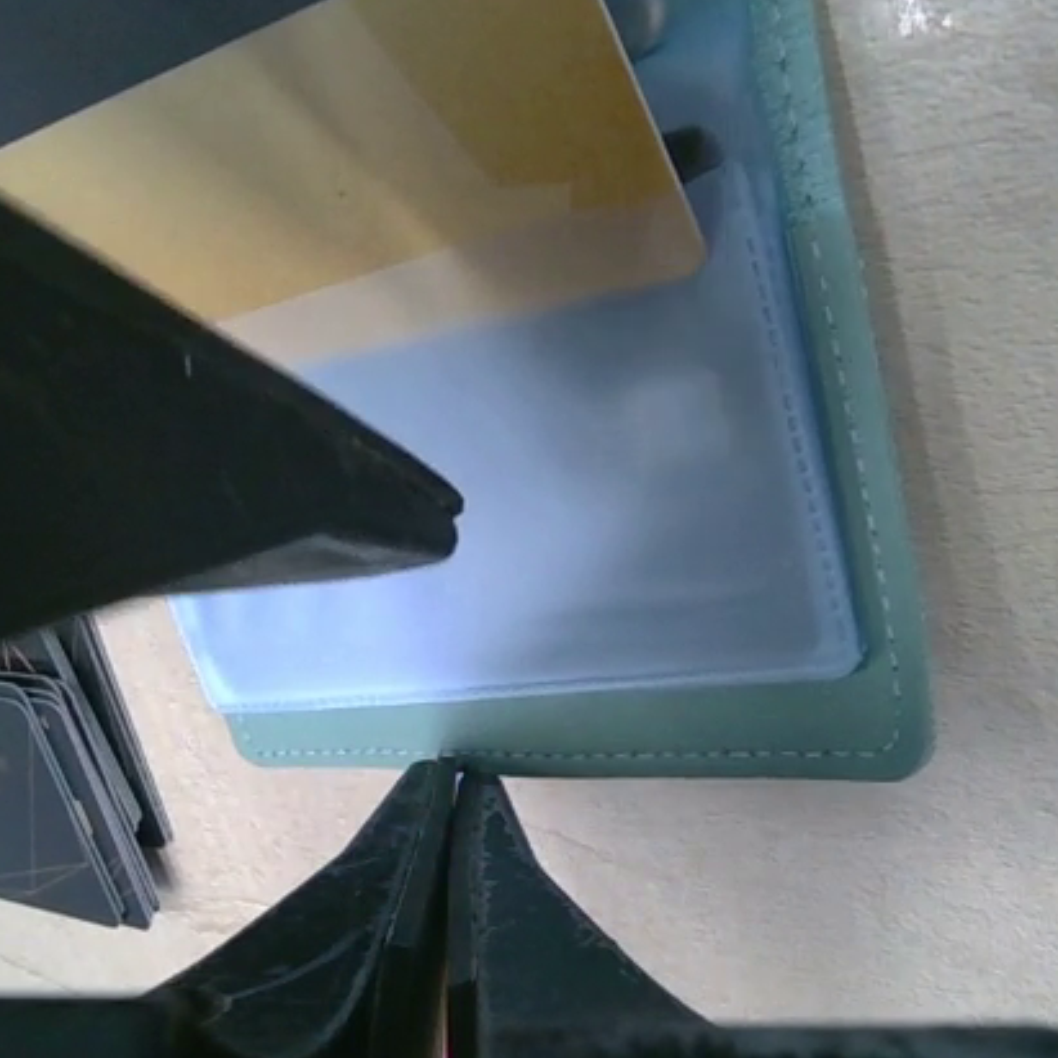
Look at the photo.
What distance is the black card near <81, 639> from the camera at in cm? 19.1 centimeters.
